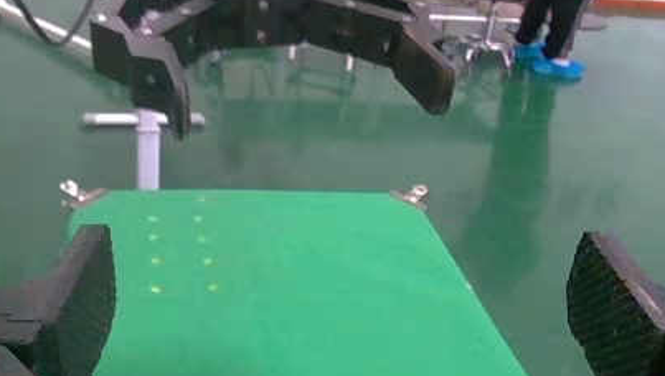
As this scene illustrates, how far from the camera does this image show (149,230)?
1.167 meters

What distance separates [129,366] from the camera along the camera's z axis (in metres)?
0.889

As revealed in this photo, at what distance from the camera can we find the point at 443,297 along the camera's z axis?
107.0 cm

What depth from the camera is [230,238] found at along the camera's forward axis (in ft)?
3.808

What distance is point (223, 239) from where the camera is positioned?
1.153 meters

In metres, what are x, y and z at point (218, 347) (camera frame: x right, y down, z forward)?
(-0.150, 0.210, 0.935)

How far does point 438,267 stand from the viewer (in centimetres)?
113.1

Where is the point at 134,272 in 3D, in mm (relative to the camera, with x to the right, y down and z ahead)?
(-297, 128, 1064)

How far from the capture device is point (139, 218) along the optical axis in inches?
47.19

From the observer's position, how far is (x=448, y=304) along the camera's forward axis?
1.056m

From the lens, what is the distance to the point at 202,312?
99.6 centimetres
